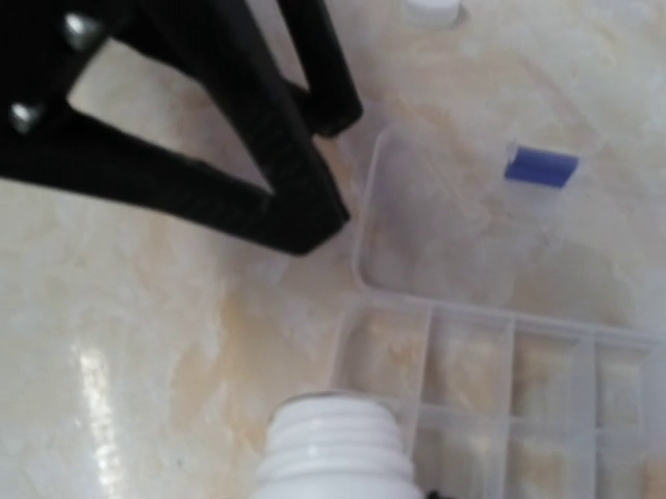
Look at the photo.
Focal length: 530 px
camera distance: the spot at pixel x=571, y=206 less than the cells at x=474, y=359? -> No.
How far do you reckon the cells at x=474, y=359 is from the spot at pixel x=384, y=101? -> Around 12.2 cm, point to point.
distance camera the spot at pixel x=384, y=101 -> The depth is 23.1 cm.
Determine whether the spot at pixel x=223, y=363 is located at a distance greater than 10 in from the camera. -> No.
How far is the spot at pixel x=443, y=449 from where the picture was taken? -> The camera is 15.2 cm from the spot at pixel x=443, y=449.
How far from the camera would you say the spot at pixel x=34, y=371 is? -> Roughly 16.7 cm from the viewpoint.
